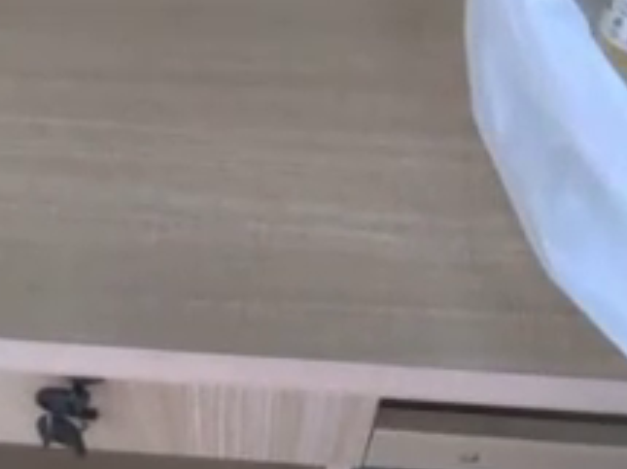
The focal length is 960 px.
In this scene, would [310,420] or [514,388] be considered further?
[310,420]

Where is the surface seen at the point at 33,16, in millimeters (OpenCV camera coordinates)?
(-155, -121, 532)

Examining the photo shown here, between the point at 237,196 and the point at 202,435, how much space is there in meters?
0.14

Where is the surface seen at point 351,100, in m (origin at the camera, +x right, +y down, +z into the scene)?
(0.019, -0.068, 0.512)

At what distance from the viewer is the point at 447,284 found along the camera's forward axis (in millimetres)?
445

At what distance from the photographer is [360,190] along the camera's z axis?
47.4 cm

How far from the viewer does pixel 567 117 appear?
1.306ft

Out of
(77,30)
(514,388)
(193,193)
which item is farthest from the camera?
(77,30)

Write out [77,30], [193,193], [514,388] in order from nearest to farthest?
1. [514,388]
2. [193,193]
3. [77,30]

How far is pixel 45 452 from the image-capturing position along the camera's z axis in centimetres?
94.4

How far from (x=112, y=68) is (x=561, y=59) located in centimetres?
23.5

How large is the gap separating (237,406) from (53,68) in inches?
8.00

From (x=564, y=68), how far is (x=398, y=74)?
0.14 metres

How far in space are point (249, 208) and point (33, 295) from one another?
0.11 meters

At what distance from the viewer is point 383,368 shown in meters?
0.42

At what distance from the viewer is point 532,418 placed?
0.52 m

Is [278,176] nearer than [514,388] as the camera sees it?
No

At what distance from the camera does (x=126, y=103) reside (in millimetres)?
497

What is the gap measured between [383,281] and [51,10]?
249mm

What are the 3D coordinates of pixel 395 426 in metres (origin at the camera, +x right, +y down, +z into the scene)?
(0.043, 0.102, 0.509)

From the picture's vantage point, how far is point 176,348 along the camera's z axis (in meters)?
0.41

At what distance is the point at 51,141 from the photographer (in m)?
0.48
